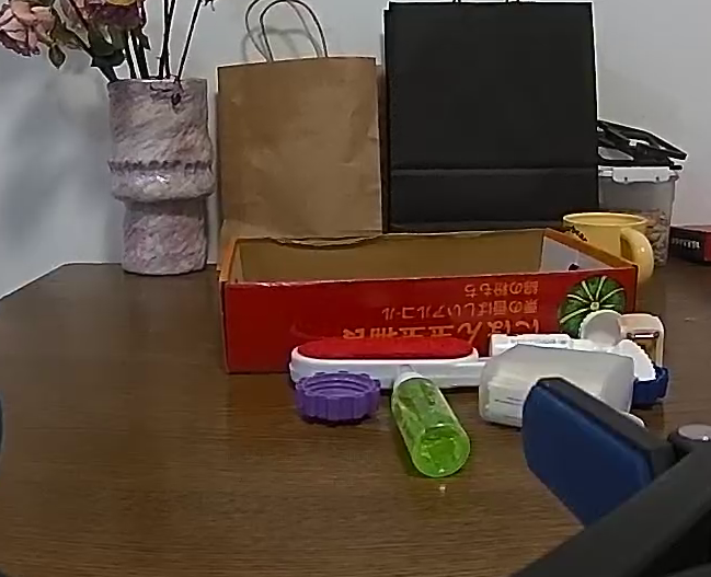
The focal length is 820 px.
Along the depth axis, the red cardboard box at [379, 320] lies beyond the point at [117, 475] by 17.4 cm.
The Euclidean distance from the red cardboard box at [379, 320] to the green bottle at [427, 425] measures 17.3 cm.
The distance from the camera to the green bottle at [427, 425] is 44.1 cm.
